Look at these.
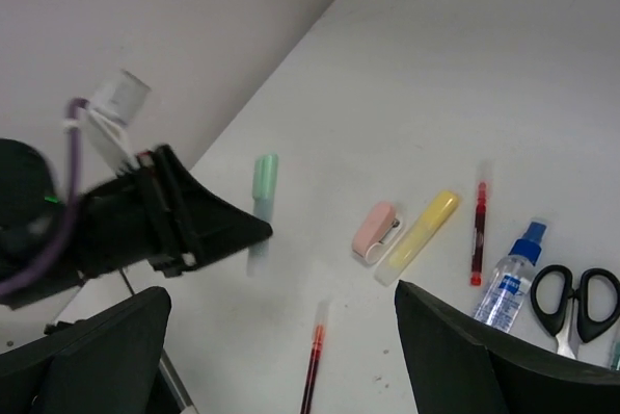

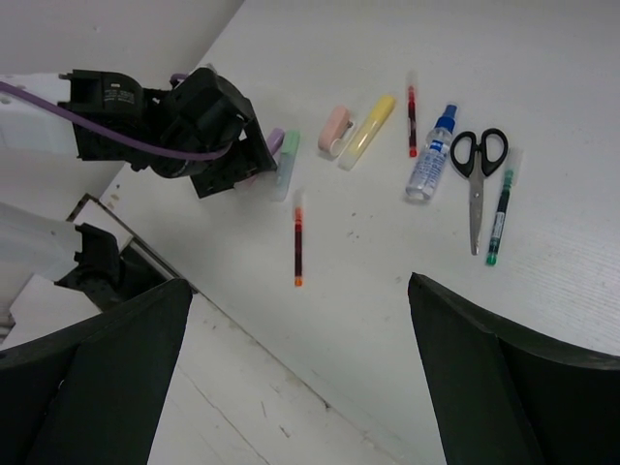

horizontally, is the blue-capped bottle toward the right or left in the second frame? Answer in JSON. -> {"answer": "right"}
